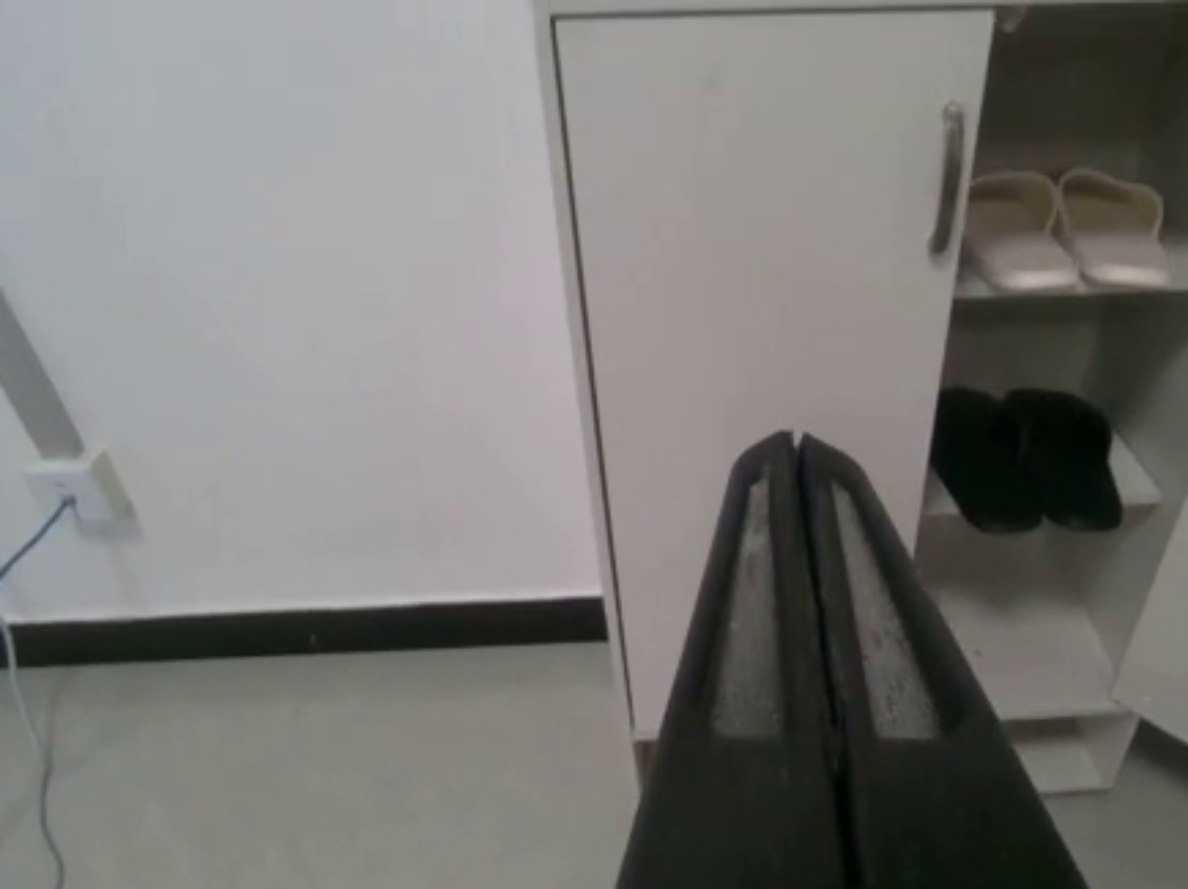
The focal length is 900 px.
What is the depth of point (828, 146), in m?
0.593
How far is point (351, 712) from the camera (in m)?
1.163
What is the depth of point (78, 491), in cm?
103.5
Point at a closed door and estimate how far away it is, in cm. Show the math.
Location: (767, 302)
Endpoints: (590, 379), (940, 370)
Span in pixels = √((940 - 590)² + (379 - 370)²) = 350 px
Physical span ≈ 27.1 cm
Depth = focal length · physical span / span in pixels = 900 · 27.1 / 350 = 69.7 cm
